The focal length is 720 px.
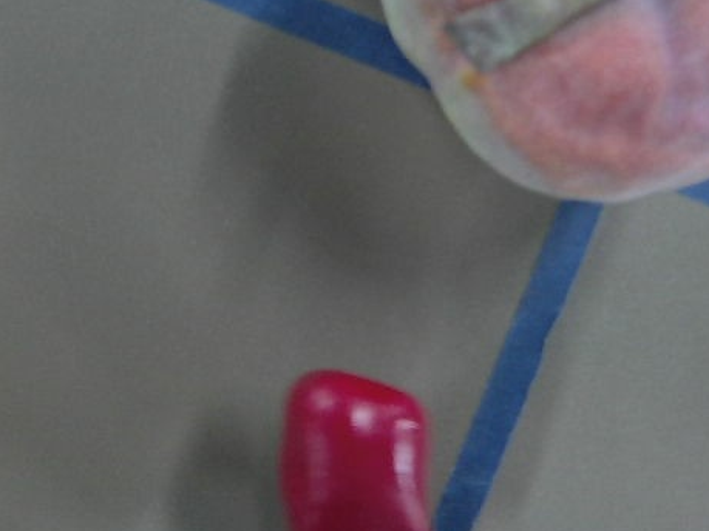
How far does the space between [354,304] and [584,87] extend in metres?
0.079

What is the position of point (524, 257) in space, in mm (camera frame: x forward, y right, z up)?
(175, 41, 2)

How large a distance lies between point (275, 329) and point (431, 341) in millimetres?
38

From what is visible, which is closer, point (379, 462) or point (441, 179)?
point (379, 462)

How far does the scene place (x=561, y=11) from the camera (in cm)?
11.1

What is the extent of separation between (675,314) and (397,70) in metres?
0.090

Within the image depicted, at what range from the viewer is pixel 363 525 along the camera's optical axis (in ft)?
0.484

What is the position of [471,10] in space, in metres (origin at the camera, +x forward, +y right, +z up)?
(0.114, 0.019, 0.041)

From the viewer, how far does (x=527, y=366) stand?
17.7 centimetres

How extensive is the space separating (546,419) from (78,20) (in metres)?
0.147

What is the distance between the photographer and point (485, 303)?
17.5 cm

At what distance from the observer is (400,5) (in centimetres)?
12.4

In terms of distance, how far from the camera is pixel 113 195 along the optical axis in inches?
6.61

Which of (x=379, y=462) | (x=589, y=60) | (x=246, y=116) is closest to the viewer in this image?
(x=589, y=60)

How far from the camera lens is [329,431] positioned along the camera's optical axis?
149 mm

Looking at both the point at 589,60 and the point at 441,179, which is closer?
the point at 589,60

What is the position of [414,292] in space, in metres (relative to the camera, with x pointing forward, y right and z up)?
(0.174, 0.014, -0.006)

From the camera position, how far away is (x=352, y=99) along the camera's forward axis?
0.558 ft

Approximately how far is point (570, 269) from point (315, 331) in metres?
0.064

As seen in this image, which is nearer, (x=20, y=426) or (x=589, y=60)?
(x=589, y=60)

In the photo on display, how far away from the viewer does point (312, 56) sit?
0.169 metres

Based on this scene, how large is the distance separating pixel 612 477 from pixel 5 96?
0.565 feet

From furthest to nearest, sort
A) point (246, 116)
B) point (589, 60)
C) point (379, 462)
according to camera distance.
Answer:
1. point (246, 116)
2. point (379, 462)
3. point (589, 60)
